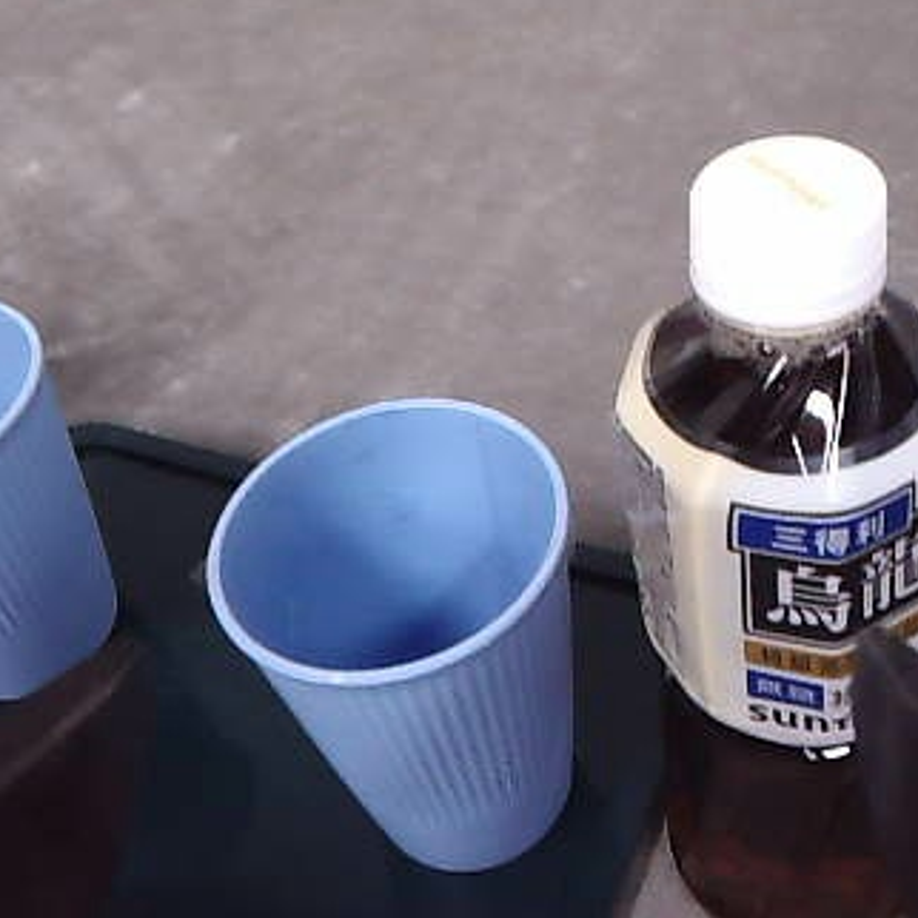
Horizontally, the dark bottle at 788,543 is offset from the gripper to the right.
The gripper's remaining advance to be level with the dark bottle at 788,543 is 8.2 cm.
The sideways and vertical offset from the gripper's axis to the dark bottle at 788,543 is 4.7 cm right and 3.1 cm down.
